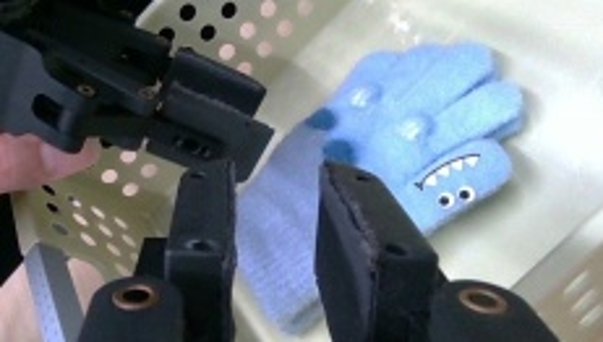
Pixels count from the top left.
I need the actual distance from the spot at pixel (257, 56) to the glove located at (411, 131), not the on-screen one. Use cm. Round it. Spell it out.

Eleven centimetres.

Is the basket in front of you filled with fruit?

No, there is no fruit in the basket.

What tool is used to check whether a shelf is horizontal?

A spirit level

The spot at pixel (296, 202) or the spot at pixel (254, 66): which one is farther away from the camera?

The spot at pixel (254, 66).

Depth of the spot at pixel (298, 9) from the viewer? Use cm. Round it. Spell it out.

Thirty centimetres.

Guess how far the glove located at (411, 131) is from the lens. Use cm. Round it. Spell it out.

Twenty-three centimetres.

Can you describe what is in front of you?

A light blue knitted glove with a cartoon face lies in a pale plastic basket with holes in its sides. Black gripper jaws point towards it from the bottom of the view, and another black gripper reaches in from the left. Part of a person's hand shows at the left edge.

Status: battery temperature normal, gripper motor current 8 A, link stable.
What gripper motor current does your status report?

8 A

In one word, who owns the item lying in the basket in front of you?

Unknown

